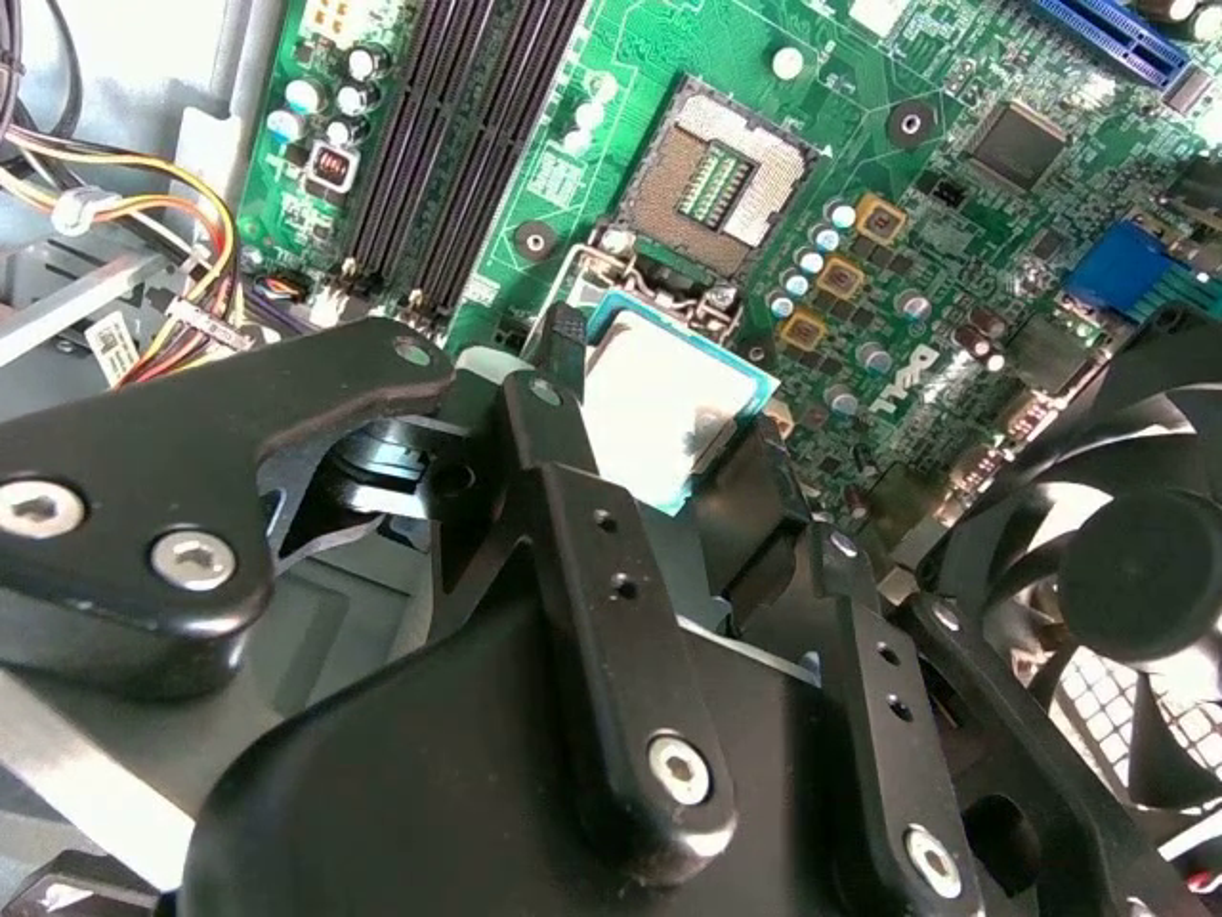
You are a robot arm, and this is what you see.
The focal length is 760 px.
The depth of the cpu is 14.6cm.
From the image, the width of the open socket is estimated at 4.1cm.
